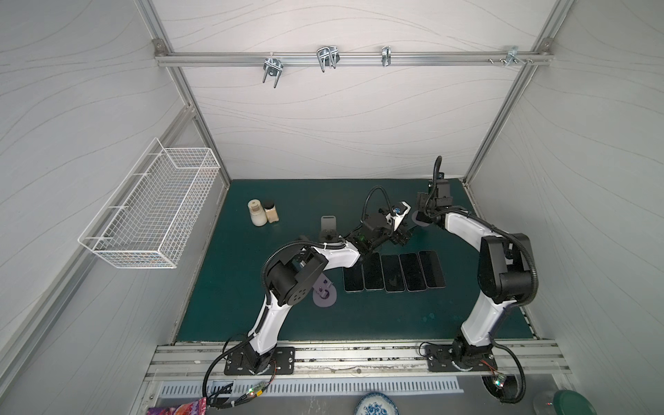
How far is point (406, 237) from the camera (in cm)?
82.1
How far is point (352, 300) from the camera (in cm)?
87.6
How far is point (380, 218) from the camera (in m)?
0.746
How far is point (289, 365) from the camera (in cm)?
74.1
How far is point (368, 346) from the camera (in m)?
0.787
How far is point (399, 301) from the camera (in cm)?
86.7
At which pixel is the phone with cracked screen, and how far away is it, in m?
(411, 264), 0.946 m
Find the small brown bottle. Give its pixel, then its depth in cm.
(270, 208), 101.3 cm
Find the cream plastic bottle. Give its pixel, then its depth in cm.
(259, 218), 105.1 cm
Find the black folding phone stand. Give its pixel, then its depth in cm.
(370, 224), 72.1 cm
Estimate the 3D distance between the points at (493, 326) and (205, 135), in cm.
116.2
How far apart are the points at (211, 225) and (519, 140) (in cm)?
128.9
